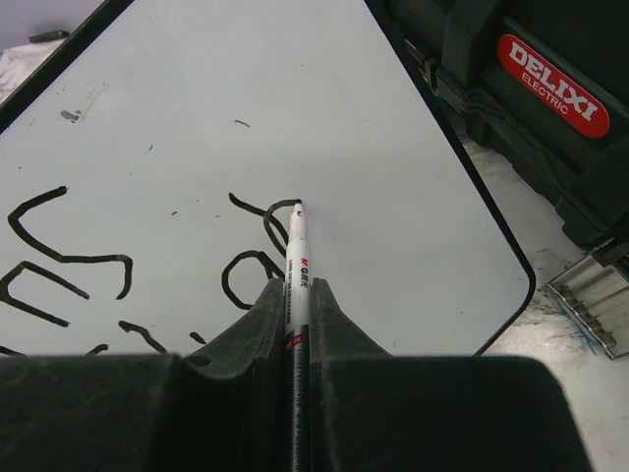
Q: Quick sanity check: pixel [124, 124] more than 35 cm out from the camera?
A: no
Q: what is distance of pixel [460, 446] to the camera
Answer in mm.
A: approximately 34 mm
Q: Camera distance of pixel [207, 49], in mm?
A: approximately 145 mm
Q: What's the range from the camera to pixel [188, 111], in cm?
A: approximately 15.1 cm
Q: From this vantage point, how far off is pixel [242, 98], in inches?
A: approximately 6.2 in
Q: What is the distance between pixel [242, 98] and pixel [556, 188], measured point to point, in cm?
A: approximately 18.3 cm
